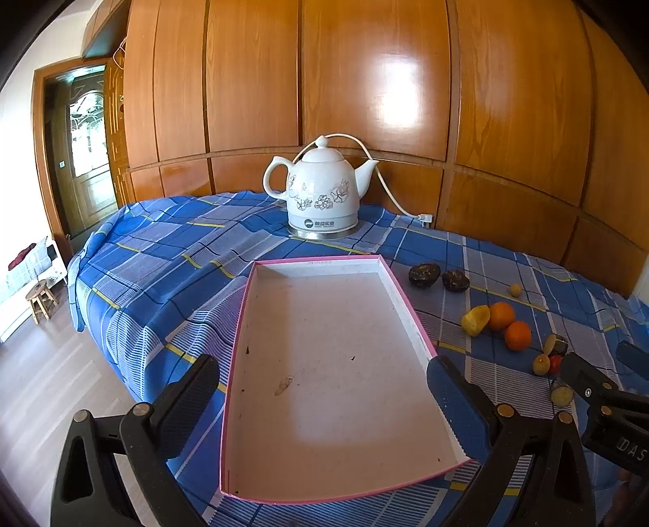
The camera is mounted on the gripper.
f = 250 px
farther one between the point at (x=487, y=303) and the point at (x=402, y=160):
the point at (x=402, y=160)
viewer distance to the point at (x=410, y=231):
51.1 centimetres
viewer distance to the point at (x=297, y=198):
44.7 centimetres
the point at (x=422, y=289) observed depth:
34.5 centimetres
